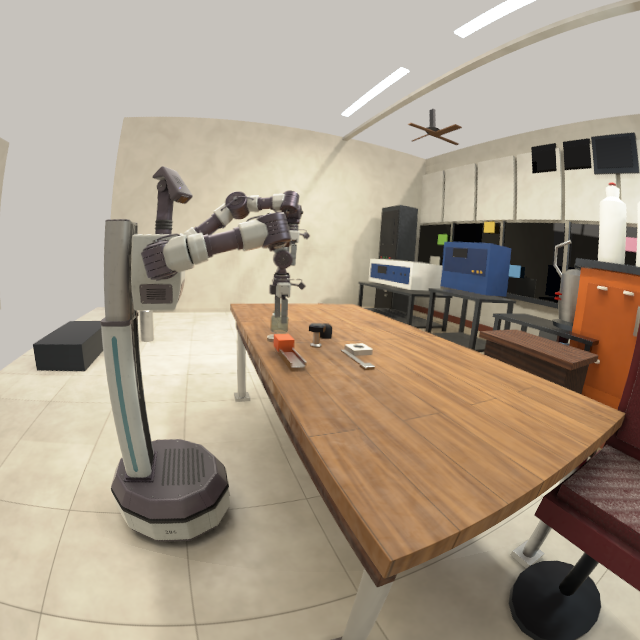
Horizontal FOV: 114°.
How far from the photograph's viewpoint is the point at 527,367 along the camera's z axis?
202.5cm

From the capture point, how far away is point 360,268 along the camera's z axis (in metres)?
6.836

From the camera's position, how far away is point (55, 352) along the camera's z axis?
2.402m

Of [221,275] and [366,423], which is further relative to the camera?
[221,275]

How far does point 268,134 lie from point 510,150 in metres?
4.617

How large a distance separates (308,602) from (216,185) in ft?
20.006

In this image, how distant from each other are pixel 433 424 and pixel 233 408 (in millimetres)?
1859

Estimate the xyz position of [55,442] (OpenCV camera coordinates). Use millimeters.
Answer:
(-1680, 778, 1444)

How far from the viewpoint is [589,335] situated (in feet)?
7.348

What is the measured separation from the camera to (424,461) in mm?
606

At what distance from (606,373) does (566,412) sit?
218.6cm

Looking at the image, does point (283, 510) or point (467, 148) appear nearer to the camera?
point (283, 510)

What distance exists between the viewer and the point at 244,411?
7.497 ft

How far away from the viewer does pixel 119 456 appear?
1.506m

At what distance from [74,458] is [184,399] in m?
1.062

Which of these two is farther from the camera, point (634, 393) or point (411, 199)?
point (411, 199)

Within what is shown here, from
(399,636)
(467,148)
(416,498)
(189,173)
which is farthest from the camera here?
(467,148)

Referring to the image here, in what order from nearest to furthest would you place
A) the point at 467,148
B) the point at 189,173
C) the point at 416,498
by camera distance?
the point at 416,498 < the point at 189,173 < the point at 467,148

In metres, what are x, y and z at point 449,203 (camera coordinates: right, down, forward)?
(2.760, -2.483, 6.153)

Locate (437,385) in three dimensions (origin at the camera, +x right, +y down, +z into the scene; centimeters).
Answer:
(40.2, 22.4, 103.2)

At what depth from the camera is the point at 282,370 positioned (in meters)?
1.098

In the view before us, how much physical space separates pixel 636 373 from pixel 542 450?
0.590 meters

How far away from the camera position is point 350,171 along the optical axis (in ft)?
20.617
